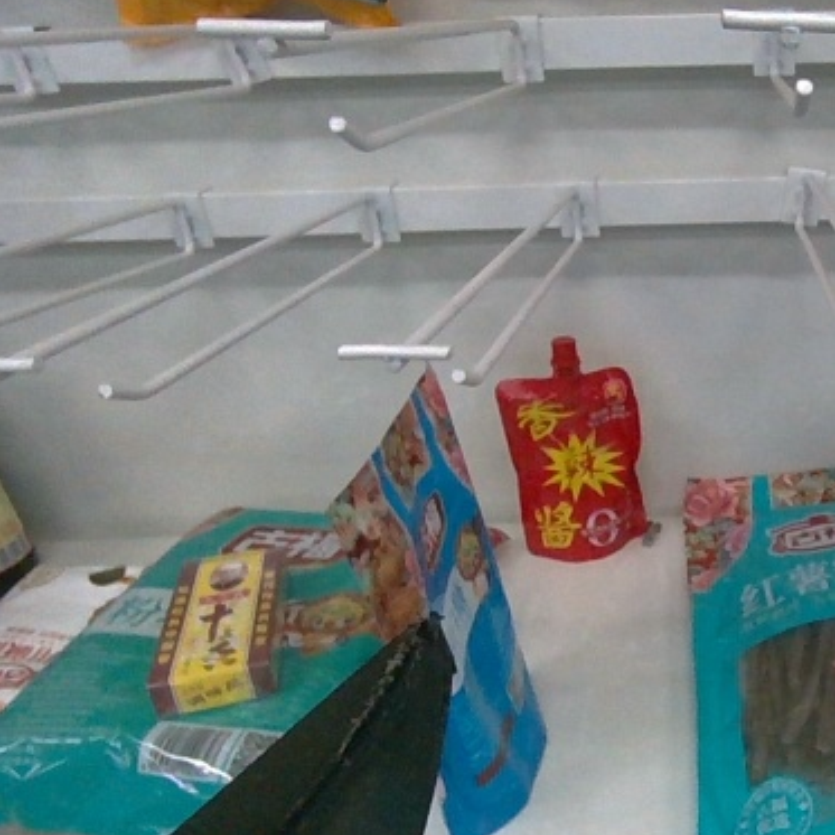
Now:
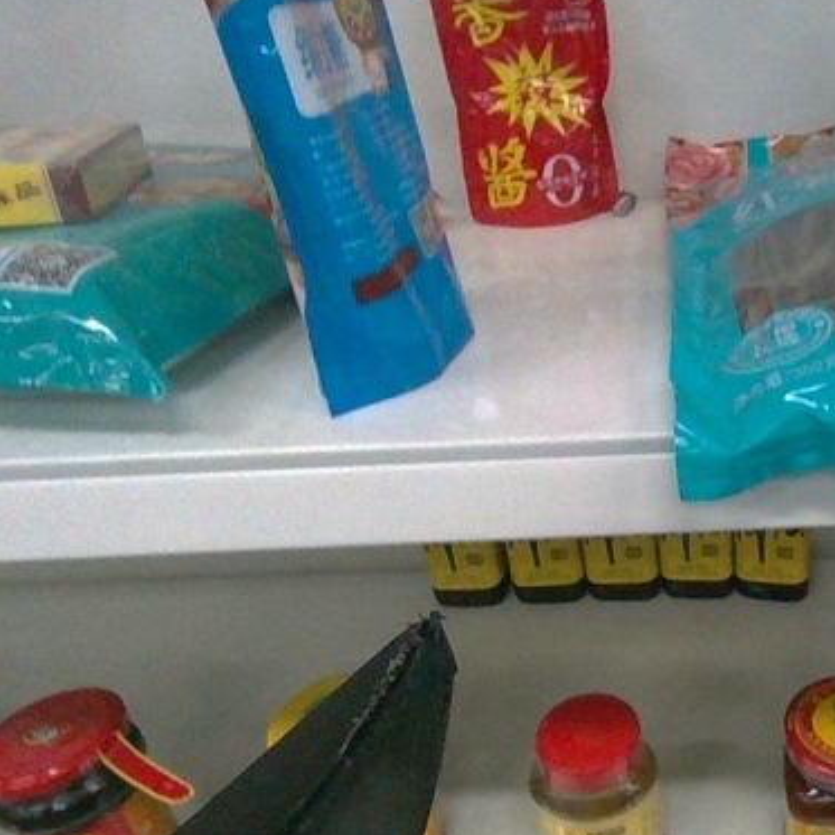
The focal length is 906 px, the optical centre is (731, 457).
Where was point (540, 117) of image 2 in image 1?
[585, 485]
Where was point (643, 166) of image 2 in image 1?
[665, 495]
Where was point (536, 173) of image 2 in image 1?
[581, 525]
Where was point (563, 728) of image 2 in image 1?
out of view
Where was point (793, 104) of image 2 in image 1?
[789, 446]
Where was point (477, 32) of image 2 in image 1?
[536, 429]
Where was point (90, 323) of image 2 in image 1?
hidden
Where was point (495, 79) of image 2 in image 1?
[549, 460]
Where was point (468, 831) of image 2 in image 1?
out of view
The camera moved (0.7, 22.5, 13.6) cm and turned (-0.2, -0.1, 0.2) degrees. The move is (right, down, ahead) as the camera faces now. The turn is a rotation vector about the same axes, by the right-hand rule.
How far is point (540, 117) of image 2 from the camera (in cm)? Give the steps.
In image 1: (585, 485)
Lens distortion: small
With the camera's turn undone = (585, 485) rotated by (0.2, 0.1, -0.2) degrees = (587, 482)
Shift in y = 482 - 117 = 365 px
Pixels from centre = 482 - 457 = 25 px
Depth = (focal length · move down - pixels from centre · move ahead) / shift = (906 · 22.5 - 25 · 13.6) / 365 = (20385 - 340) / 365 = 20045 / 365 = 54.9 cm
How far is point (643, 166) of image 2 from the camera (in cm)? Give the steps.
In image 1: (665, 495)
Lens distortion: small
With the camera's turn undone = (665, 495) rotated by (0.2, 0.1, -0.2) degrees = (667, 492)
Shift in y = 492 - 166 = 326 px
Pixels from centre = 492 - 457 = 35 px
Depth = (focal length · move down - pixels from centre · move ahead) / shift = (906 · 22.5 - 35 · 13.6) / 326 = (20385 - 476) / 326 = 19909 / 326 = 61.1 cm
